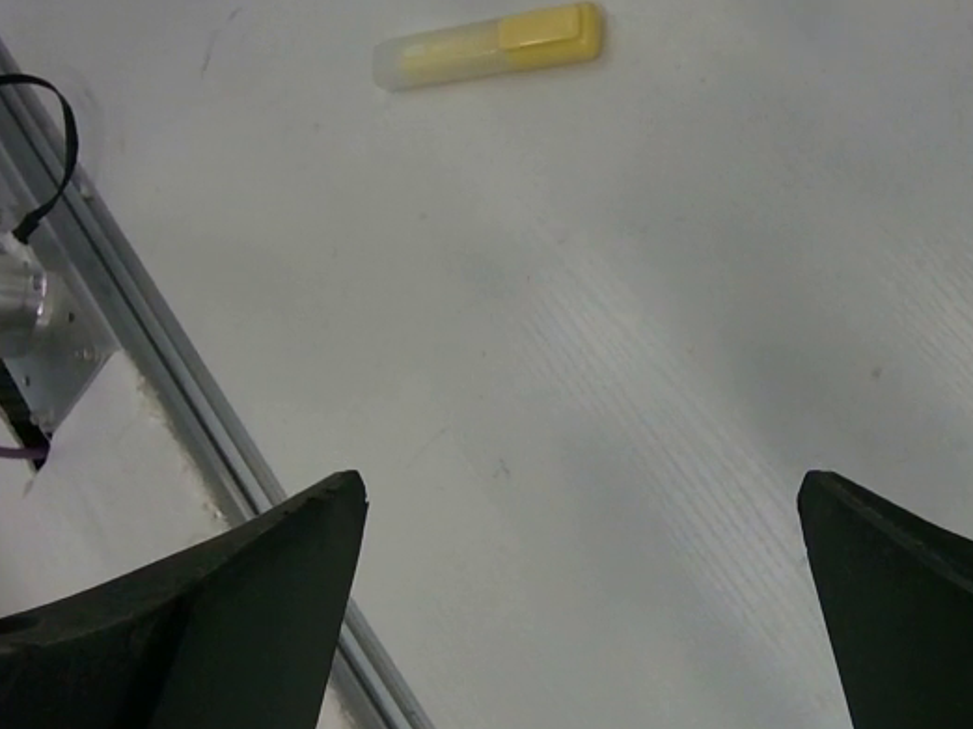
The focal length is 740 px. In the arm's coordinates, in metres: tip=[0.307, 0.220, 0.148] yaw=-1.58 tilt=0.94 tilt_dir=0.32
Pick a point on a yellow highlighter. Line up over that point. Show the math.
Yellow highlighter: pixel (561, 36)
Where the gripper would land: (742, 444)
Gap right in the picture ≈ -0.070 m
Gap up in the picture ≈ 0.174 m
Picture right, in the arm's axes = (cos(yaw), sin(yaw)) = (cos(-1.58), sin(-1.58)) = (-0.009, -1.000)
Picture up, in the arm's axes = (-sin(yaw), cos(yaw)) = (1.000, -0.009)
Move = gap right × picture right + gap up × picture up = -0.070 × (-0.009, -1.000) + 0.174 × (1.000, -0.009) = (0.175, 0.068) m
New position = tip + move = (0.307, 0.220) + (0.175, 0.068) = (0.482, 0.288) m
Length of the move = √(0.175² + 0.068²) = 0.188 m
Lined up already (within 0.02 m)? 0.188 ≥ 0.02, so no
